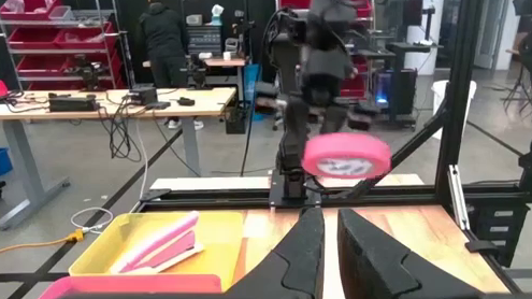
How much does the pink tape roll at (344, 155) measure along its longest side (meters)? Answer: 0.11
